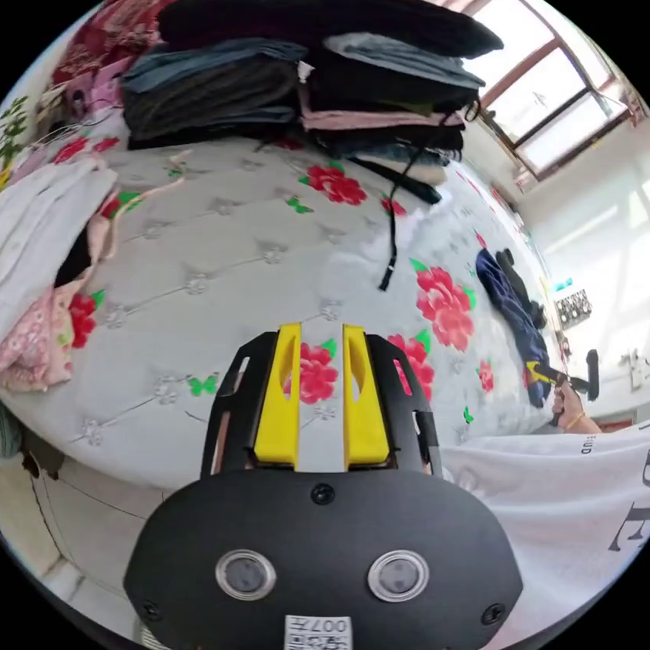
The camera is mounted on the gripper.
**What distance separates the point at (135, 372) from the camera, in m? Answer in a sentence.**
Seen from the camera, the point at (135, 372) lies at a depth of 0.251 m.

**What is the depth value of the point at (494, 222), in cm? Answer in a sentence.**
Relative to the camera, the point at (494, 222) sits at a depth of 115.6 cm.

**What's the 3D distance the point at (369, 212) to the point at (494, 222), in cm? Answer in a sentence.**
The Euclidean distance from the point at (369, 212) to the point at (494, 222) measures 130.2 cm.

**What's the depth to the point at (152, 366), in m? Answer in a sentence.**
In camera coordinates, the point at (152, 366) has a depth of 0.266 m.

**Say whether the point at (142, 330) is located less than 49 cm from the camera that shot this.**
yep

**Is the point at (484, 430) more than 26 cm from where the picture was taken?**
yep

